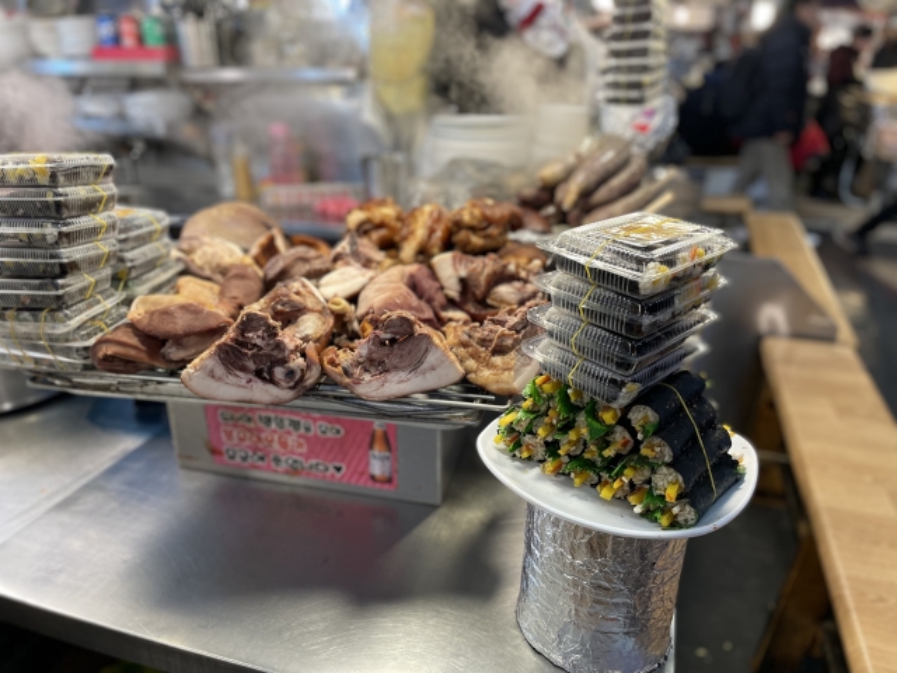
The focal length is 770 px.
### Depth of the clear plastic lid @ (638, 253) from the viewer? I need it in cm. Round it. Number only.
70

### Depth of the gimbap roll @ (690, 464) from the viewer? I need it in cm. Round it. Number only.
72

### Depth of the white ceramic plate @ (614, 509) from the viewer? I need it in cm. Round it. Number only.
73

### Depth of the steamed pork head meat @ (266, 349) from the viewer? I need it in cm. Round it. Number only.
86

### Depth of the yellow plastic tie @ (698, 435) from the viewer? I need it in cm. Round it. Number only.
74

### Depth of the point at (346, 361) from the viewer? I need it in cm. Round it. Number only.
87

